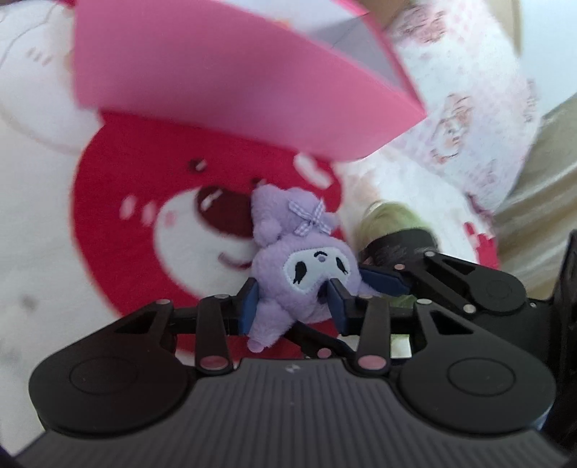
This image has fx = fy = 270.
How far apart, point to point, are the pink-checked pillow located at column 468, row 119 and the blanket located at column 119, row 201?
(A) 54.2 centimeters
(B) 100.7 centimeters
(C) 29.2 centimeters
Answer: A
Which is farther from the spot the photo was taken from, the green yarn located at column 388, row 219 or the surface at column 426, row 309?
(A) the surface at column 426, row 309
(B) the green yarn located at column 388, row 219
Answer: B
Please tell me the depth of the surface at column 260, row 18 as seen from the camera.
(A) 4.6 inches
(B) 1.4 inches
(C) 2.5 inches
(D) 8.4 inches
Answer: A
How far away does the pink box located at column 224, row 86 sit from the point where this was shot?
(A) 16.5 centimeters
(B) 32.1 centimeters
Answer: A
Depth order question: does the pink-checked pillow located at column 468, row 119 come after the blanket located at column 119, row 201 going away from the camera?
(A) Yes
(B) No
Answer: A
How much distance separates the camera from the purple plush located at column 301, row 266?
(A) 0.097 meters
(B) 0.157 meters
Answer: B
